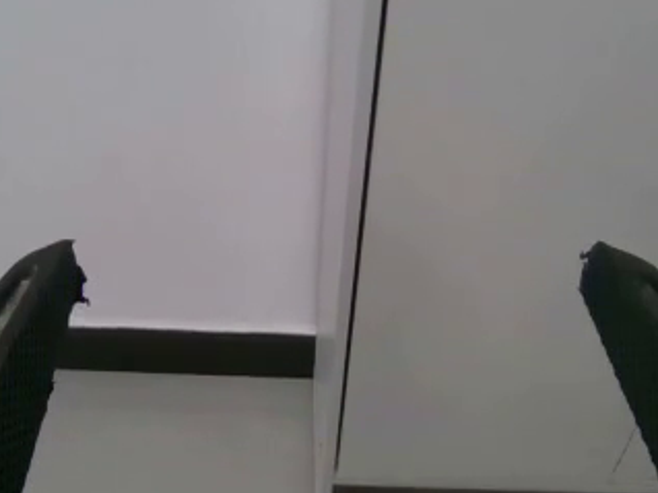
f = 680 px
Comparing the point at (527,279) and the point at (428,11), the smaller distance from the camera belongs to the point at (428,11).
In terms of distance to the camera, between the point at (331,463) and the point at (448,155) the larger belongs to the point at (331,463).
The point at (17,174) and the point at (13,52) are 9.2 cm apart.
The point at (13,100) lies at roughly 46.0 cm from the camera.
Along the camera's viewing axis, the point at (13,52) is 44.4 cm out.
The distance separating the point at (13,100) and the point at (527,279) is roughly 36.3 cm.
